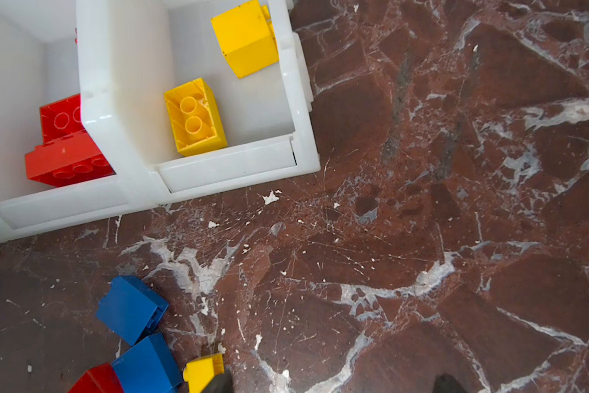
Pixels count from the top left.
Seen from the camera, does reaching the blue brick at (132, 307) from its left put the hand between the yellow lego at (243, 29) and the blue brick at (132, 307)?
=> no
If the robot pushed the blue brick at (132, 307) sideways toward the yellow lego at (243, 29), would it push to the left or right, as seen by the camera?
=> right
